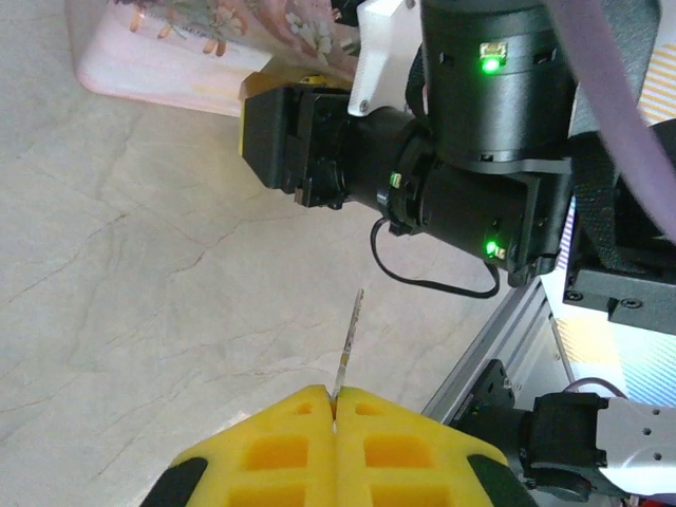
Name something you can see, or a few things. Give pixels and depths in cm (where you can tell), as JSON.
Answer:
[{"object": "pink printed box", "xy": [158, 63], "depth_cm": 23.4}, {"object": "thin dark grey key", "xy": [349, 338]}]

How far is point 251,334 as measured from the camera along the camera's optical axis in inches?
11.77

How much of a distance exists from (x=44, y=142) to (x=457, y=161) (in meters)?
0.220

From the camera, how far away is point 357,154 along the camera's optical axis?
222mm

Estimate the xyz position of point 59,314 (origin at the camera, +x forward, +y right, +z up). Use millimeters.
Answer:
(220, -146, -32)

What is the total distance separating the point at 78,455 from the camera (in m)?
0.217

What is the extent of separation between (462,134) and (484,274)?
434mm

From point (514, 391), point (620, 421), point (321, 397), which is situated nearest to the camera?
point (321, 397)

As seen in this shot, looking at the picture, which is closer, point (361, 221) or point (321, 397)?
point (321, 397)

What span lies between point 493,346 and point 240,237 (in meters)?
0.386

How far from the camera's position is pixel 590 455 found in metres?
0.346

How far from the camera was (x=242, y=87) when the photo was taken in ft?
0.883

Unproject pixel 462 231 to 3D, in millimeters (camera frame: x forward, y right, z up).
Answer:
(187, 59, 10)

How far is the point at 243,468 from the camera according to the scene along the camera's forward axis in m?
0.064

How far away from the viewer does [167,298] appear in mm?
261

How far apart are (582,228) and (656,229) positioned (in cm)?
2.3

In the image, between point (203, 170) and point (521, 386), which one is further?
point (521, 386)

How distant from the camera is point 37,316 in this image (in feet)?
0.701
